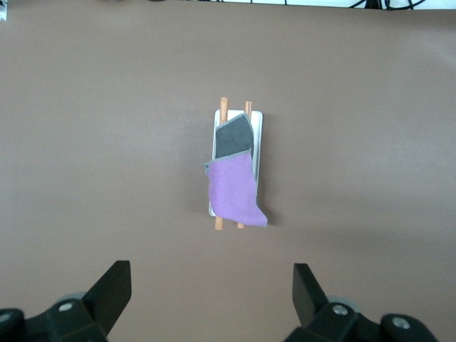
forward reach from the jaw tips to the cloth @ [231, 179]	13 inches.
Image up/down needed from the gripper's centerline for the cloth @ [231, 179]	Up.
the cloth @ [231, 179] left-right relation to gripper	Right.
